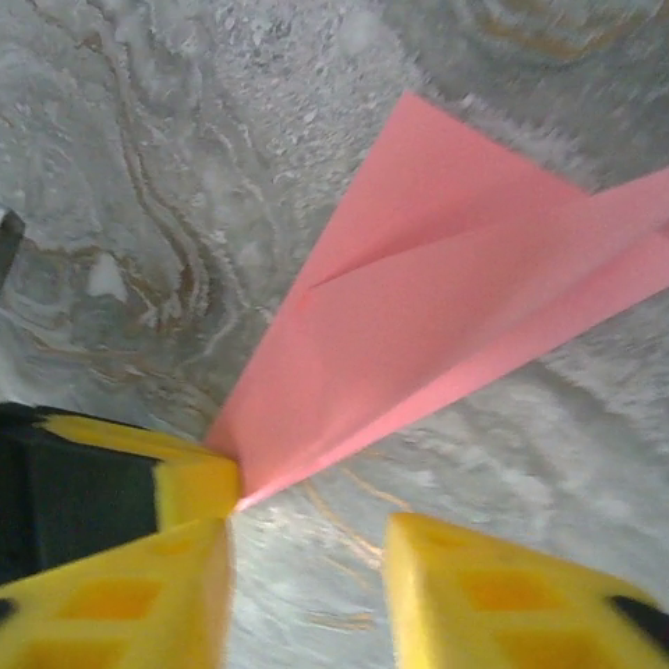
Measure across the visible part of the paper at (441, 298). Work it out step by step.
Physical size ≈ 7.1 cm
Endpoints: (366, 157), (487, 382)
Size in pixels = √((487 − 366)² + (382 − 157)²) = 255 px
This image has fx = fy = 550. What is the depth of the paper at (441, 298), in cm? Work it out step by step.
Depth = focal length × physical size / size in pixels = 550 × 7.1 / 255 = 15.3 cm
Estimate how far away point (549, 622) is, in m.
0.06
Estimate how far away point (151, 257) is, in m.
0.20
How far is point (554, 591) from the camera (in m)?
0.06
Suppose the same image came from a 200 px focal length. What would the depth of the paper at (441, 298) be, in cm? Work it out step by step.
Depth = focal length × physical size / size in pixels = 200 × 7.1 / 255 = 5.6 cm
